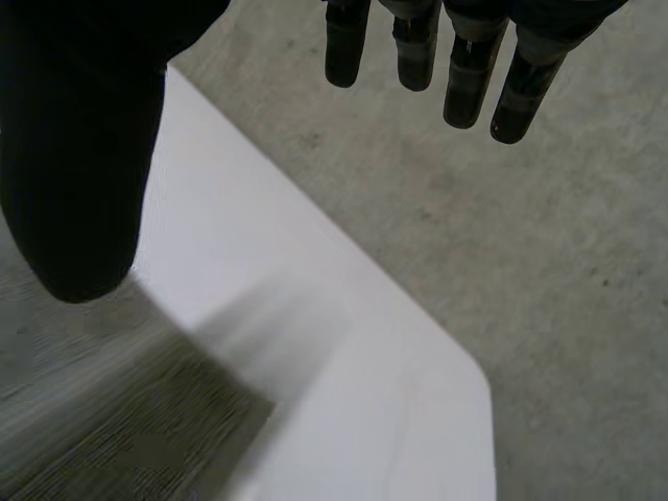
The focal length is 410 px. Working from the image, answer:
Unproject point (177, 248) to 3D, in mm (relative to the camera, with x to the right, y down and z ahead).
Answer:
(-131, 2, 354)

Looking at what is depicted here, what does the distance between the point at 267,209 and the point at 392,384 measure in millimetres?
259

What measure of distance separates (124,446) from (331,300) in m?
0.277

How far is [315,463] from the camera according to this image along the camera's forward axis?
289 millimetres

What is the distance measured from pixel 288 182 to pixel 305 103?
0.118 metres

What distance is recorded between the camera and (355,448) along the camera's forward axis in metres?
0.324

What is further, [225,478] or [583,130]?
[583,130]

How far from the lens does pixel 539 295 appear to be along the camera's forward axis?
0.575 meters

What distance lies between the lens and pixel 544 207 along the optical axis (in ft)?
1.778

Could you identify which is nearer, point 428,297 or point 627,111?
point 627,111

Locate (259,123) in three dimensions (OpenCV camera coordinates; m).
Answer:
(-0.110, -0.192, 0.640)

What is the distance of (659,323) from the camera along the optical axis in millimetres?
534

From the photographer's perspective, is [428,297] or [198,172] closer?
[198,172]

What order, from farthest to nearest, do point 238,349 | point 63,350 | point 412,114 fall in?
point 412,114, point 238,349, point 63,350

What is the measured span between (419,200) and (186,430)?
44.5cm

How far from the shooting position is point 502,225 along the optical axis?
22.28 inches

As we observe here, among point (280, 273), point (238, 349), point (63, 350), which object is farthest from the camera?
point (280, 273)

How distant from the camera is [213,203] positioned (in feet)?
1.466

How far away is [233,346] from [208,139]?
330 mm

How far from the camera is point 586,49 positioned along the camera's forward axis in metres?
0.479

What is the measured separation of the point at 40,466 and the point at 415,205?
509 millimetres

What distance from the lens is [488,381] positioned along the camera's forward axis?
2.072ft

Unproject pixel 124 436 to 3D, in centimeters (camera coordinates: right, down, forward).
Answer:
(-11.2, 10.4, 22.3)
